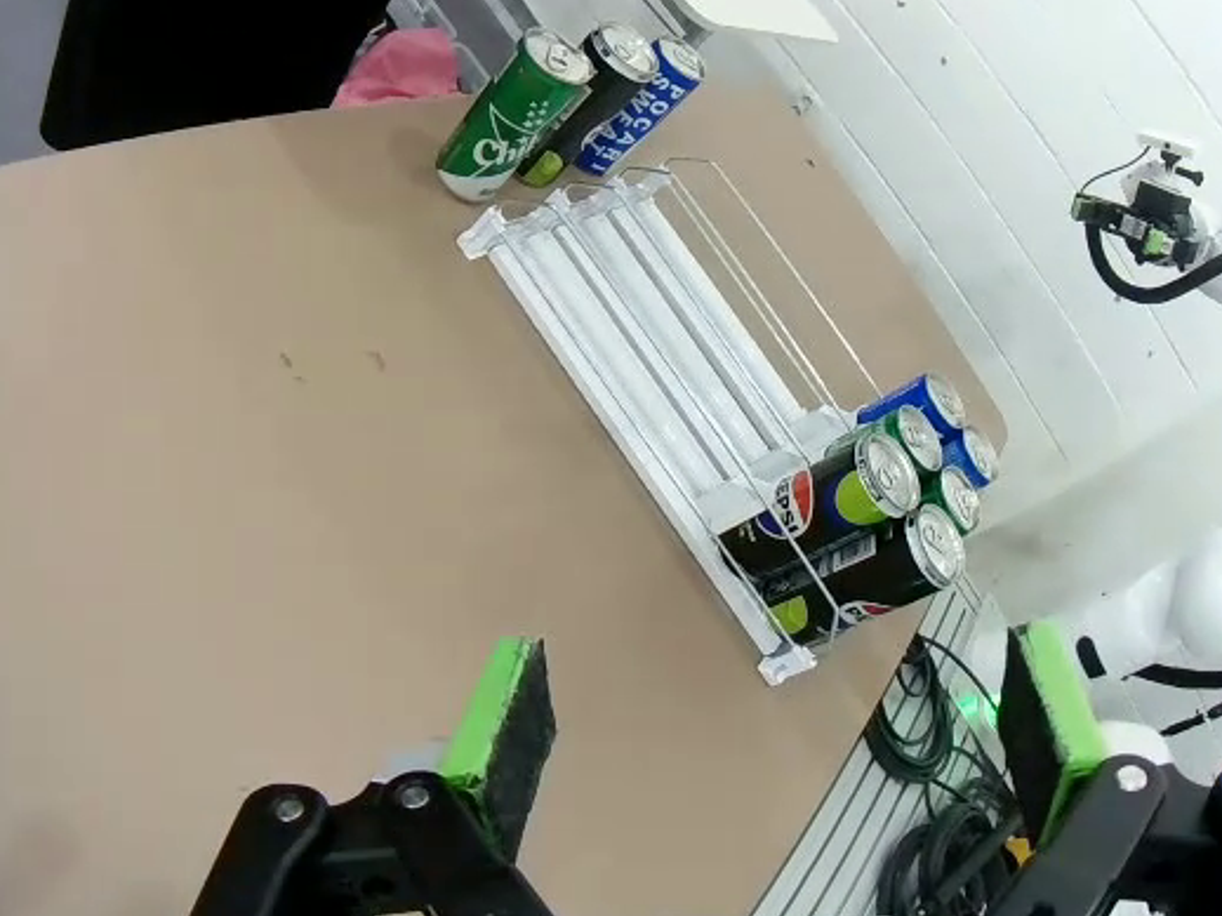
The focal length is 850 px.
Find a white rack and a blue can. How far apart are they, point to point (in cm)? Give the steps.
White rack: pixel (606, 276), depth ≈ 65.2 cm
Blue can: pixel (688, 69), depth ≈ 64.8 cm
Offset across the image ≈ 18.0 cm
Depth offset = 65.2 - 64.8 = 0.4 cm
Straight-line distance = √(offset across the image² + depth offset²) = √(18.0² + 0.4²) = 18.0 cm
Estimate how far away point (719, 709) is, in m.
0.526
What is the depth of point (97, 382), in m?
0.357
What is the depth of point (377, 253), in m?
0.519
